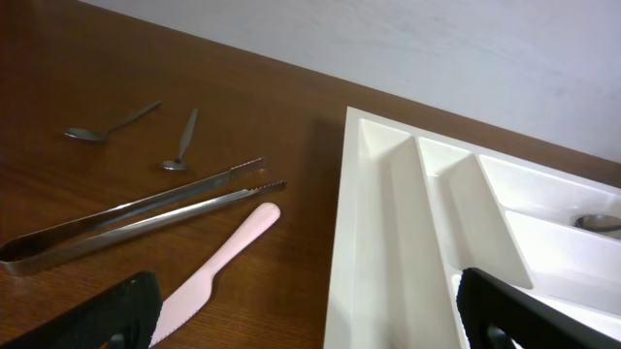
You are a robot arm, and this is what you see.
How far is it from the fingertips to the spoon at (95, 136) in centimetres? Don't use digits.
Thirty-three centimetres.

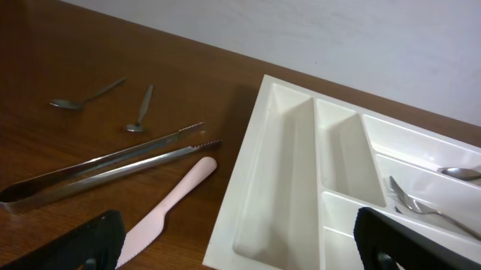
How far is it from the fingertips to the spoon at (61, 103) in centimetres? Don't use digits.
Thirty-four centimetres.

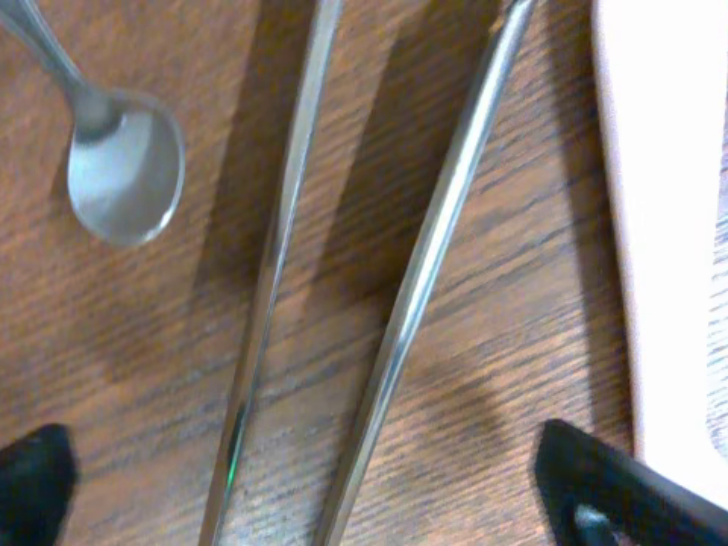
How far is it from the fingertips to the spoon at (126, 160) in centimetres? Don't use digits.
Seven centimetres.

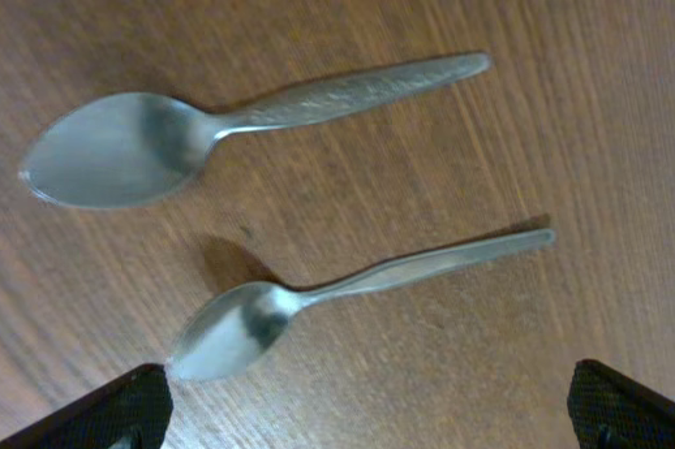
How far is it from the fingertips to the spoon at (243, 319) in centimetres? Don't use digits.
Six centimetres.

